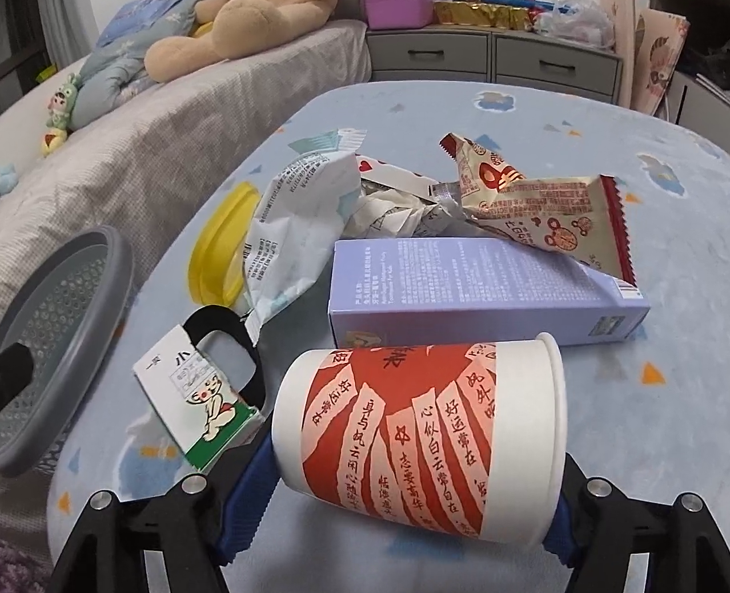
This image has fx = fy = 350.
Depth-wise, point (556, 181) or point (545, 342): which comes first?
Point (545, 342).
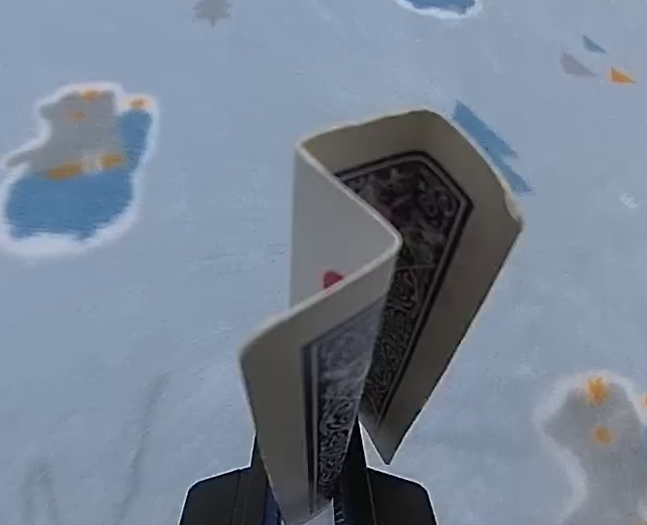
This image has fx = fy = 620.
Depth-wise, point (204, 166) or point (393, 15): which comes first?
Point (204, 166).
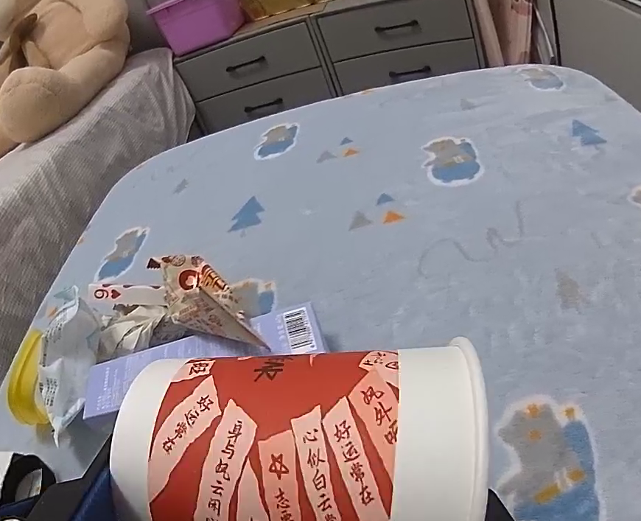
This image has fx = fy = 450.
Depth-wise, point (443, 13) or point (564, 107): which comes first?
Point (564, 107).
